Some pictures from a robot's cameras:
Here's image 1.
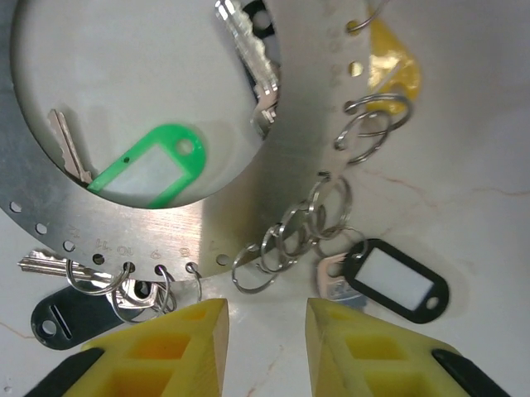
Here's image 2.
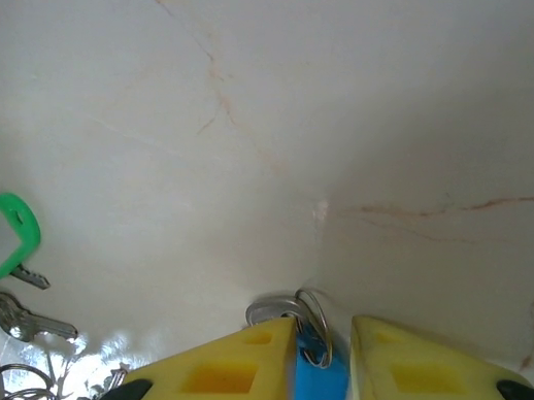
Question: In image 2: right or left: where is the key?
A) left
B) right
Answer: A

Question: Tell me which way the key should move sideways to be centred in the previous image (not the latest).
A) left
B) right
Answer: B

